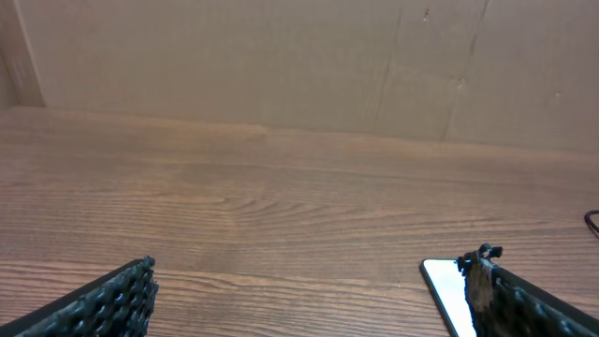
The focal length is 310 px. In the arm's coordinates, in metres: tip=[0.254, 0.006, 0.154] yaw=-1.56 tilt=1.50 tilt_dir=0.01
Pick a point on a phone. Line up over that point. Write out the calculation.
Phone: pixel (445, 281)
Going straight down, the gripper lands: below the picture
Error right in the picture ≈ 0.163 m
Error up in the picture ≈ 0.140 m
Picture right, in the arm's axes = (cos(yaw), sin(yaw)) = (cos(-1.56), sin(-1.56)) = (0.011, -1.000)
Picture up, in the arm's axes = (-sin(yaw), cos(yaw)) = (1.000, 0.011)
Move = error right × picture right + error up × picture up = 0.163 × (0.011, -1.000) + 0.140 × (1.000, 0.011) = (0.142, -0.161) m
Target = tip + move = (0.254, 0.006) + (0.142, -0.161) = (0.396, -0.155) m
Distance to move = √(0.142² + (-0.161)²) = 0.215 m
Lined up already (within 0.02 m)? 0.215 ≥ 0.02, so no
